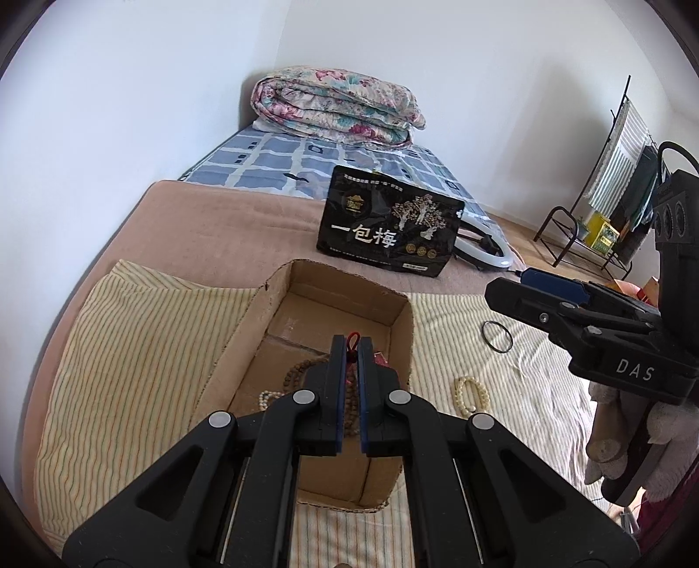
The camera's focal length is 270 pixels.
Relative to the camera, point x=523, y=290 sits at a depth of 11.7 centimetres.
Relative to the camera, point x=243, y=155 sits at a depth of 75.9 centimetres.
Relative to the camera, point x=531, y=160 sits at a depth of 155.1 centimetres.
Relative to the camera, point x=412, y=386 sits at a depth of 31.1 centimetres.
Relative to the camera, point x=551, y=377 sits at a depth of 37.2 centimetres.
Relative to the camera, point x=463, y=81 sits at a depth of 122.5 centimetres.
